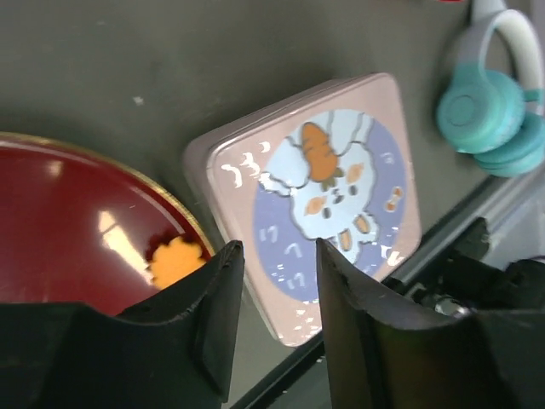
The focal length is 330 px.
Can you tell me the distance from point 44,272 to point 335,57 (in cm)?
29.8

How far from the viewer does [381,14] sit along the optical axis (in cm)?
32.6

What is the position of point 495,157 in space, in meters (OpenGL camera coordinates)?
(0.267, 0.058, -0.402)

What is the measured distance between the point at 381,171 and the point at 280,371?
0.257 m

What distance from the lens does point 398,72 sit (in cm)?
35.5

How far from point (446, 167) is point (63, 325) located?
47.4 cm

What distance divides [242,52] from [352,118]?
10.4cm

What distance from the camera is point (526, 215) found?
572mm

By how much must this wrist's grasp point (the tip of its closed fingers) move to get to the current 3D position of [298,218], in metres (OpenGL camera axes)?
(0.016, 0.009, -0.110)

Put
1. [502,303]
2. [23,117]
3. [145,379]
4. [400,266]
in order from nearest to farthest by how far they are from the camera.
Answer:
[145,379] < [23,117] < [502,303] < [400,266]

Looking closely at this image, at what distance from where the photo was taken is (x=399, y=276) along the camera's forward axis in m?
0.445

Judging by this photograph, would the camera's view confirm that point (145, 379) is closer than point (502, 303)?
Yes

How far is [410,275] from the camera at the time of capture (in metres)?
0.452

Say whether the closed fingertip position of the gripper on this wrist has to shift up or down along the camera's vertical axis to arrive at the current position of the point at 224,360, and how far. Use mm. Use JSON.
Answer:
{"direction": "down", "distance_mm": 31}

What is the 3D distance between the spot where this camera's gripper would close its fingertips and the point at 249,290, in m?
0.121

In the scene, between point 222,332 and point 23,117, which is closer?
point 222,332

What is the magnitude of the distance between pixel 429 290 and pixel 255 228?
333 mm

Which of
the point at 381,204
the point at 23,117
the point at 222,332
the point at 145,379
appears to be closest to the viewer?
the point at 145,379

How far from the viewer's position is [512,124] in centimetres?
35.0

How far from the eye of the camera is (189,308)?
7.6 centimetres

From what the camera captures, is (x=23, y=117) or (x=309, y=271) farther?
(x=309, y=271)

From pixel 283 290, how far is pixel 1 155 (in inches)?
8.30

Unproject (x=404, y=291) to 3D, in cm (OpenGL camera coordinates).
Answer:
(17.0, -11.6, -44.2)

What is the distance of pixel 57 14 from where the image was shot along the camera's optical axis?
204 mm

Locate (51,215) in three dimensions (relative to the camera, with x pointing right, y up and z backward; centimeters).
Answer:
(-15.4, -0.7, -22.5)

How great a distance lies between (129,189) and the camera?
244 mm

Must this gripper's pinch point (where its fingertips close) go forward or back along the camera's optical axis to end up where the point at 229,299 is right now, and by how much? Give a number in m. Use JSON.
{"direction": "back", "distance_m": 0.036}
